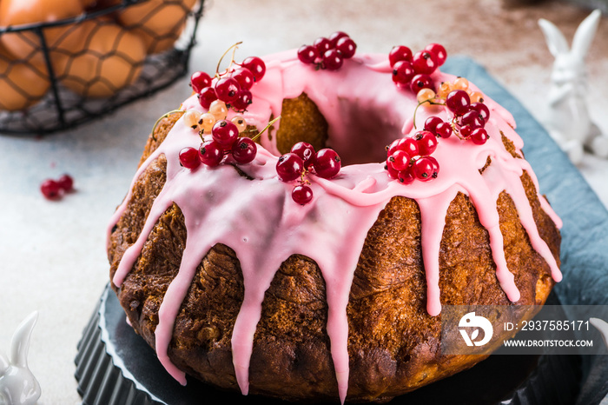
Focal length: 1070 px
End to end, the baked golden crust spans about 7.5 inches.
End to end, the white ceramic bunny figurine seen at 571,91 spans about 4.1 inches.
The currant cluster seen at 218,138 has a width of 1.3 inches.
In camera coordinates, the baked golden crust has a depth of 18.4 inches.
